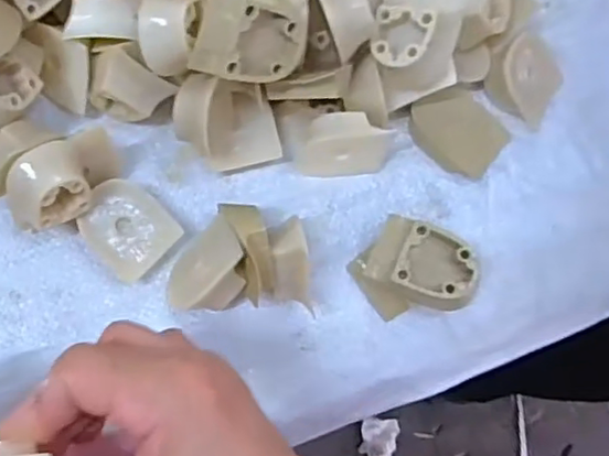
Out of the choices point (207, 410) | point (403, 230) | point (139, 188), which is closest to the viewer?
point (207, 410)

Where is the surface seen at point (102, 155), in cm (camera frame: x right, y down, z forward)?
(-10.5, -3.7, 32.8)

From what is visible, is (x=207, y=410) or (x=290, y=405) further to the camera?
(x=290, y=405)

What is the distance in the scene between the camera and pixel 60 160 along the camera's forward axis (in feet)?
1.001

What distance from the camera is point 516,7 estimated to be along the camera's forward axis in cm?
41.9

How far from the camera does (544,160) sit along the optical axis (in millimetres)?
441

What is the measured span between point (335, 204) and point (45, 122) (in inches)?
6.68

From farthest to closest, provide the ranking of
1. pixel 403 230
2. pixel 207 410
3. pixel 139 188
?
pixel 403 230, pixel 139 188, pixel 207 410

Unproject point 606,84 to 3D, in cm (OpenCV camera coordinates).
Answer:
(17.7, -8.8, 47.1)

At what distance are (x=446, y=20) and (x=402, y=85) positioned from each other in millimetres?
36

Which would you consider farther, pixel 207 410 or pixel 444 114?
pixel 444 114

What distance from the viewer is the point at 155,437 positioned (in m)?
0.194

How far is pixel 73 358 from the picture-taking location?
20.9 cm

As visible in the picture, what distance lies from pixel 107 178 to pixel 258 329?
0.374ft

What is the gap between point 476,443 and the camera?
1143mm

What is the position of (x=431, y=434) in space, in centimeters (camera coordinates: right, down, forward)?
(18.6, 32.9, 112.3)

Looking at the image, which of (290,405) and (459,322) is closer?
(290,405)

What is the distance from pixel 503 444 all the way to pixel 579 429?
132mm

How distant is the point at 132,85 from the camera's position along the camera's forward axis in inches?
12.93

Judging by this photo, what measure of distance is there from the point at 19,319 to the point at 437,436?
0.920 metres

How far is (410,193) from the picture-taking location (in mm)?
410

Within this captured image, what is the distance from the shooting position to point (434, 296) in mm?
366

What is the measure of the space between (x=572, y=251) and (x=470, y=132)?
0.291ft
